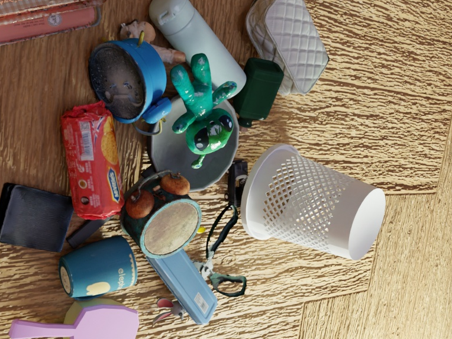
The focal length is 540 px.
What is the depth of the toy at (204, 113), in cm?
85.6
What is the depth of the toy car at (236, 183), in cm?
102.0
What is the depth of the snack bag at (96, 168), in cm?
80.1
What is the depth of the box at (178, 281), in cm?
96.6
